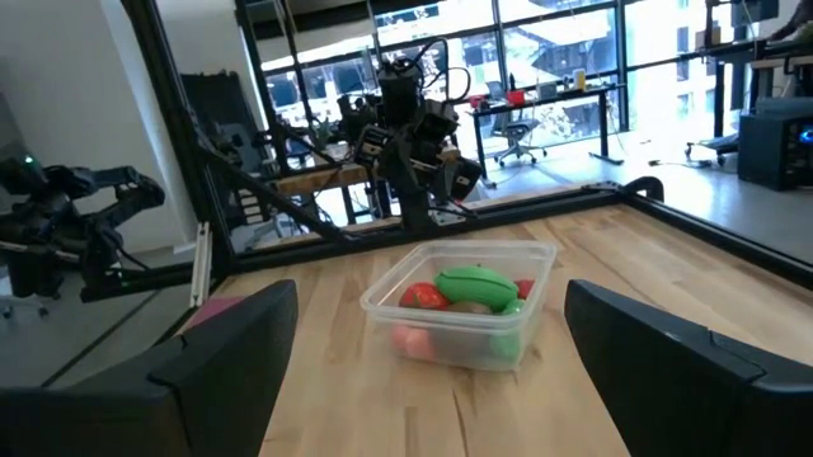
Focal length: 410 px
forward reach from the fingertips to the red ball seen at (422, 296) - 0.29 m
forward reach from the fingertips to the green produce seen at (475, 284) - 0.29 m
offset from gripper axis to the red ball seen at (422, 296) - 0.01 m to the right and 0.17 m down
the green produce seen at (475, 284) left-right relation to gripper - right
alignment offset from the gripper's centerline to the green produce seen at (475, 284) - 0.06 m to the right and 0.15 m down
